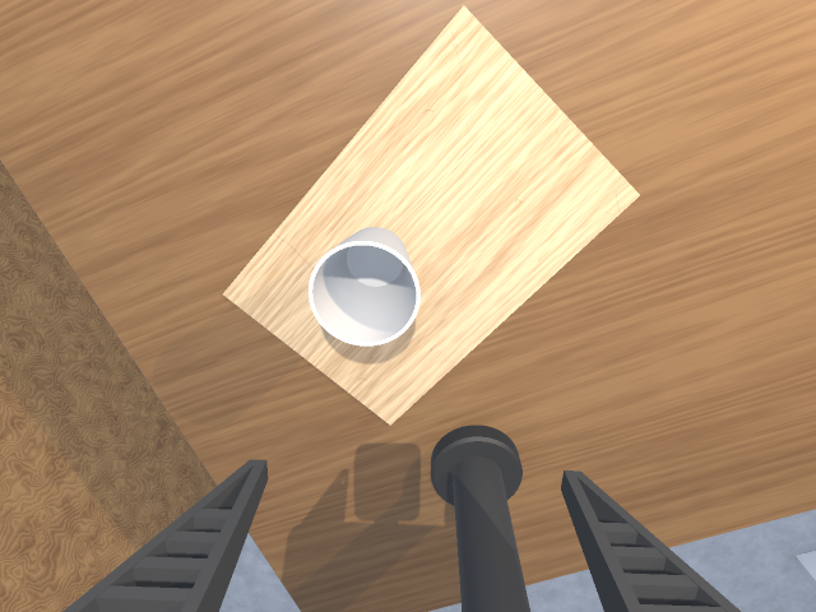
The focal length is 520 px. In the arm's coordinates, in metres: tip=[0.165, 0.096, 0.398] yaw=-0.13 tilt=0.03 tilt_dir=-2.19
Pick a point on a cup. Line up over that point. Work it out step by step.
Cup: pixel (365, 288)
Spot straight below the gripper: (421, 197)
Offset right in the image ~ -0.045 m
Offset up in the image ~ -0.079 m
Image right, in the arm's axes = (cos(yaw), sin(yaw)) = (cos(-0.13), sin(-0.13)) = (0.992, -0.130)
Image up, in the arm's axes = (-sin(yaw), cos(yaw)) = (0.130, 0.992)
Move = offset right * image right + offset up * image up = -0.045 * (0.992, -0.130) + (-0.079) * (0.130, 0.992) = (-0.055, -0.073) m
Target = tip + move = (0.165, 0.096) + (-0.055, -0.073) = (0.110, 0.023) m
Length of the move = sqrt((-0.055)**2 + (-0.073)**2) = 0.091 m
Lined up to begin with (within 0.02 m)? 0.091 >= 0.02, so no
